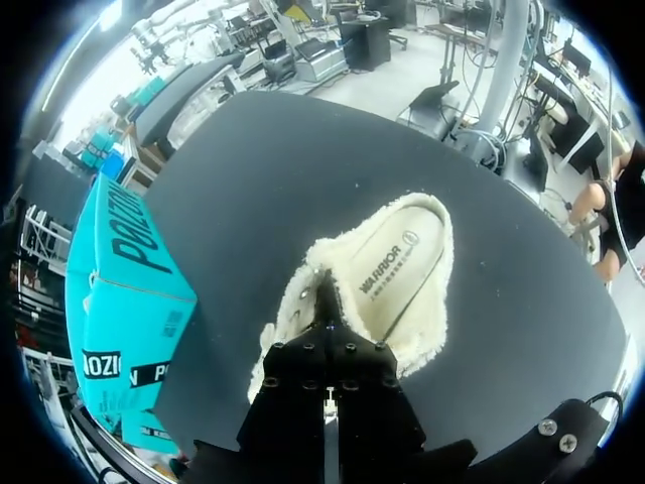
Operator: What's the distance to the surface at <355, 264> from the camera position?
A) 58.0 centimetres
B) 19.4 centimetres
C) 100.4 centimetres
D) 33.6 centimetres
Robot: B) 19.4 centimetres
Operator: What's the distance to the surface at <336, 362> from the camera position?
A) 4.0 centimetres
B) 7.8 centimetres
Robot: B) 7.8 centimetres
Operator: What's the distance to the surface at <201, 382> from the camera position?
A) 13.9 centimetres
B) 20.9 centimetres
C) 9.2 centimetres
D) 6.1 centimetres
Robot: B) 20.9 centimetres
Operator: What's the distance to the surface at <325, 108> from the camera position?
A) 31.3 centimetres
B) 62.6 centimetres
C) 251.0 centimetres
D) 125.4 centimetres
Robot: A) 31.3 centimetres
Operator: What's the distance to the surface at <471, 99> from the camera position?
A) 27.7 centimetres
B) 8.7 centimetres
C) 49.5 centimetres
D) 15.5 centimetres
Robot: C) 49.5 centimetres
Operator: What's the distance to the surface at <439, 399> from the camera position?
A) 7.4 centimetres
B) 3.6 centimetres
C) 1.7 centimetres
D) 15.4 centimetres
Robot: D) 15.4 centimetres
